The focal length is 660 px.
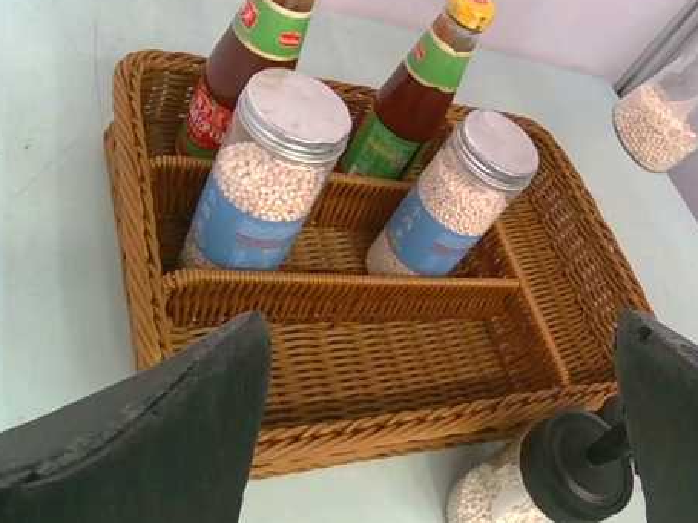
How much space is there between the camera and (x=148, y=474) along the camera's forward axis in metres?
0.09

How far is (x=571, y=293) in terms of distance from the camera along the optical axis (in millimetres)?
578

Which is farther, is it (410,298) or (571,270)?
(571,270)

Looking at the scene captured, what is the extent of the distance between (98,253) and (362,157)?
7.62 inches

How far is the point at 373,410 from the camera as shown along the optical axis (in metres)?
0.44

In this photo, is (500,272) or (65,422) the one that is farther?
(500,272)

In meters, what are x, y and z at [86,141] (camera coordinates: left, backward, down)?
(0.178, -0.484, -0.083)

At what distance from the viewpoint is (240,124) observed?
340mm

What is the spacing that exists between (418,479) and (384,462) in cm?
2.5

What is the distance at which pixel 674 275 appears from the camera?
26.93 inches

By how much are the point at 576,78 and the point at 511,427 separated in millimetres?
598

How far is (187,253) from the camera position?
0.42m

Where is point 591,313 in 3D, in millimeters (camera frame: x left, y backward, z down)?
(-215, -560, 47)

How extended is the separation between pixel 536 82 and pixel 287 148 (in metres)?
0.58

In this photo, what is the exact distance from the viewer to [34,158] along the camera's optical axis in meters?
0.46

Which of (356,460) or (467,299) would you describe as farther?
(467,299)

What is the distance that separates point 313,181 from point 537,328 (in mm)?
211

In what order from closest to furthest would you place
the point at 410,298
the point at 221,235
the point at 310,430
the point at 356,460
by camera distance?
the point at 310,430 < the point at 221,235 < the point at 356,460 < the point at 410,298

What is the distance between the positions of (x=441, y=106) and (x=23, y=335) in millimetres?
294

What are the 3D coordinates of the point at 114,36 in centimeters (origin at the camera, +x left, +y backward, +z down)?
(18.5, -55.6, -18.1)

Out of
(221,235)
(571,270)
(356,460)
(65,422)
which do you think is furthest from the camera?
(571,270)

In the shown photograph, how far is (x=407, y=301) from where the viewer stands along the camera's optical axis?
1.512 ft

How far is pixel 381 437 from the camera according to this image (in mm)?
364
